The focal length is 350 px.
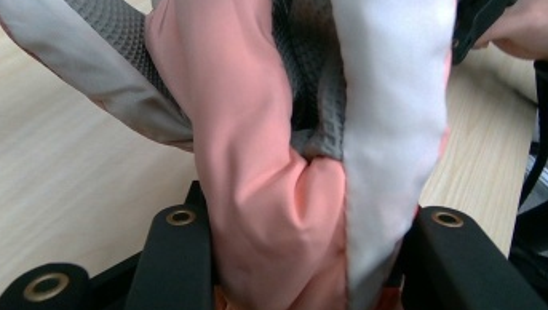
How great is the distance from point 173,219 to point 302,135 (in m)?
0.034

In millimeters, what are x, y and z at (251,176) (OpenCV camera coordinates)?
(-4, 4, 66)

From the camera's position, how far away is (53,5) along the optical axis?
68 millimetres

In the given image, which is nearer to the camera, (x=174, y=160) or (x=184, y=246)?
(x=184, y=246)

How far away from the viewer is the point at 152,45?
0.259ft

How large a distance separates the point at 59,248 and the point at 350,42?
0.577 ft

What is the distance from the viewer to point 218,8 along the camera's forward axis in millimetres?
65

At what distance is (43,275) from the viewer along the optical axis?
0.060m

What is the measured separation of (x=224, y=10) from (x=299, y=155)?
0.107 feet

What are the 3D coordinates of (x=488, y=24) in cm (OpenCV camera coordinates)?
(14.5, -8.8, 23.5)

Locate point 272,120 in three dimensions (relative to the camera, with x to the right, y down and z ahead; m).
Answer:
(0.000, -0.007, 0.067)

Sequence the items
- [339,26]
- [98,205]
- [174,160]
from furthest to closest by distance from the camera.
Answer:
[174,160]
[98,205]
[339,26]

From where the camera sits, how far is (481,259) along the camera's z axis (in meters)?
0.065

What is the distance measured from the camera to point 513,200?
1.021ft

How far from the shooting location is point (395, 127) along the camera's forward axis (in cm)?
6.4

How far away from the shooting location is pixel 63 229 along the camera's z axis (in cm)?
17.3

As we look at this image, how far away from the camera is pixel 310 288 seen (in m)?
0.071

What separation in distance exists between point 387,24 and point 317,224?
0.122 ft

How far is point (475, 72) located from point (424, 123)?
359 millimetres

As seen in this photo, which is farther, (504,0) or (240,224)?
(504,0)

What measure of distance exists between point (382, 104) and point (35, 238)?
0.180 m

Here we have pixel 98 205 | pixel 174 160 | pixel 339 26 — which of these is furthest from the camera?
pixel 174 160

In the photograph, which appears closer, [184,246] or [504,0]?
[184,246]
